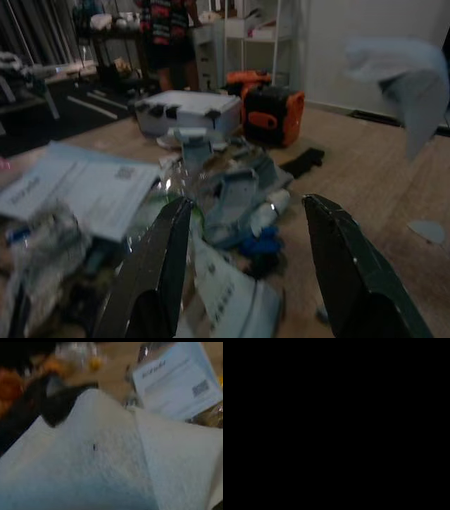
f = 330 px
Operator: What's the distance from my viewpoint to the spot at pixel column 162, row 362? Answer in a sentence.
Robot: It's about 394 mm away.
Operator: In terms of distance from the camera, does the spot at pixel column 41, row 373 exceed the spot at pixel column 48, row 487? Reply YES or NO.
Robot: YES
Operator: How far away from the viewer does the tissue at column 111, row 489 sit? Tell me briefly.
Robot: Around 90 mm.
Operator: Depth estimate for the spot at pixel column 130, row 495, please. Answer in a sentence.
Robot: It's 88 mm away.
Operator: Is it the case that the spot at pixel column 221, row 342 is closer to the camera than the spot at pixel column 126, row 451? Reply YES or NO.
Robot: NO
